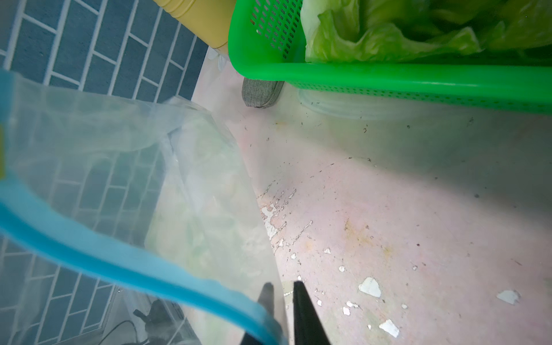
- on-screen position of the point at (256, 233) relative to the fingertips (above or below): above
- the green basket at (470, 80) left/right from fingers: right by 10 cm
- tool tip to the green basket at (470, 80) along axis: 5 cm
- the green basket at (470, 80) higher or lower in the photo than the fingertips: higher
